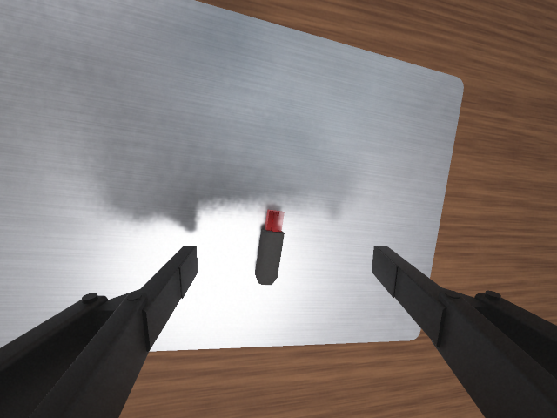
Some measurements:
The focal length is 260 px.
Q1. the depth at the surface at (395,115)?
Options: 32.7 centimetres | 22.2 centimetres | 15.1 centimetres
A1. 22.2 centimetres

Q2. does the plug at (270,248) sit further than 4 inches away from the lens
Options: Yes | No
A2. Yes

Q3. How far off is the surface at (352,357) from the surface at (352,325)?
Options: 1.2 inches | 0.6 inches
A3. 1.2 inches

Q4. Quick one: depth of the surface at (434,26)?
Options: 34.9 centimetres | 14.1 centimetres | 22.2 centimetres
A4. 22.2 centimetres

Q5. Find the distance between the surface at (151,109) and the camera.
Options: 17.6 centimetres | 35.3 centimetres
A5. 17.6 centimetres

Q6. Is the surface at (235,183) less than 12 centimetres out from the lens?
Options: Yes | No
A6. No

